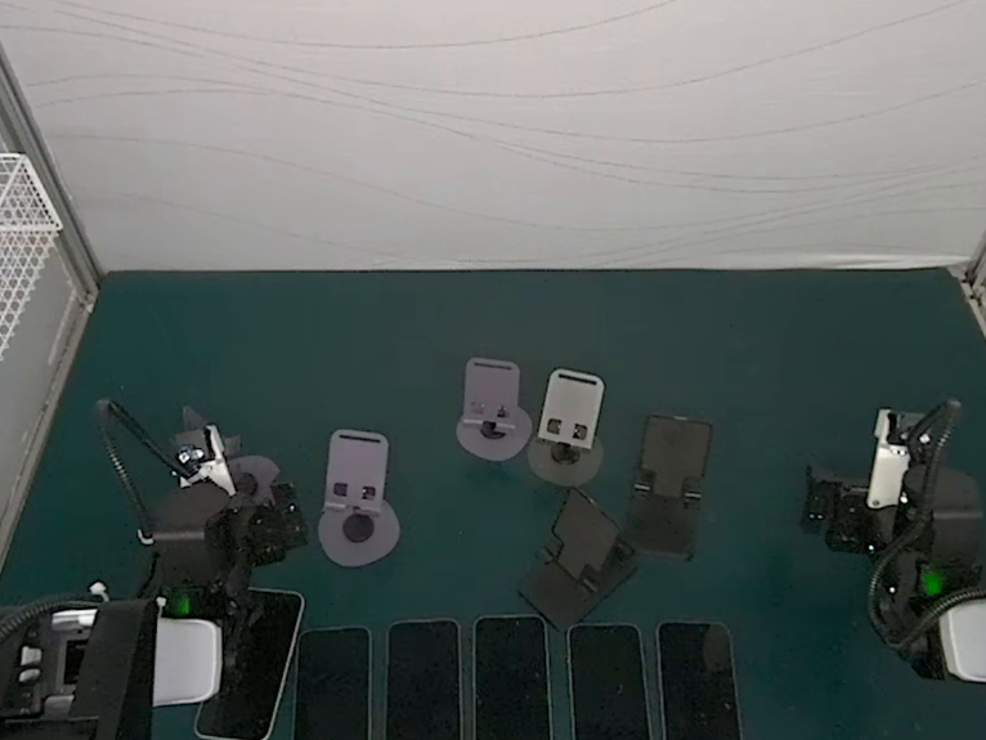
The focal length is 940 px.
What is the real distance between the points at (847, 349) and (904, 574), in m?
0.489
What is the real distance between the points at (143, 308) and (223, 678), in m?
0.659
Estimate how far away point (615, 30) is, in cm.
101.0
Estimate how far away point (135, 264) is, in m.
1.253
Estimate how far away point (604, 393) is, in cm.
100.4
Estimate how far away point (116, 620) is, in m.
0.507
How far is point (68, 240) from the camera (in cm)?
119.1
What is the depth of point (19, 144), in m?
1.074
